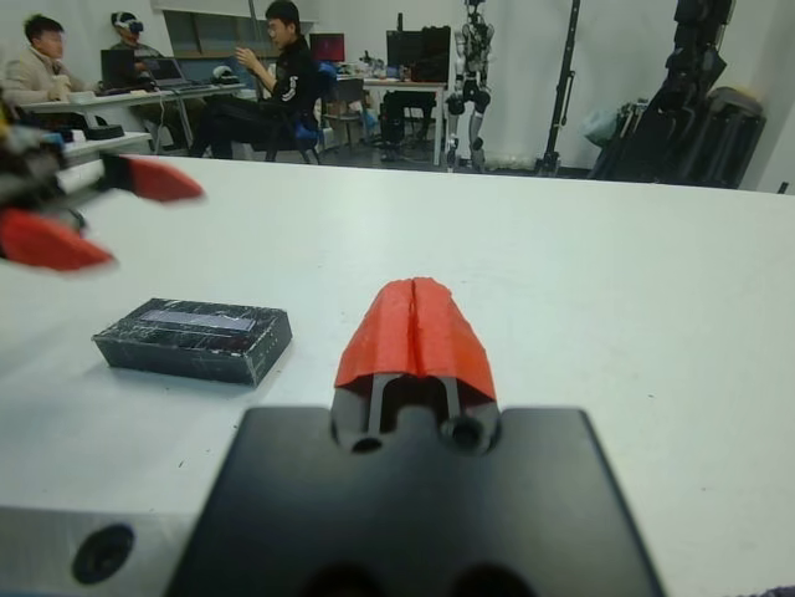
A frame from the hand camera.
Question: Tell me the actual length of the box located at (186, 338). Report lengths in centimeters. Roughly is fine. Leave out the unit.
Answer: 12

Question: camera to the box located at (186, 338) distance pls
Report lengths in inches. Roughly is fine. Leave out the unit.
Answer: 10

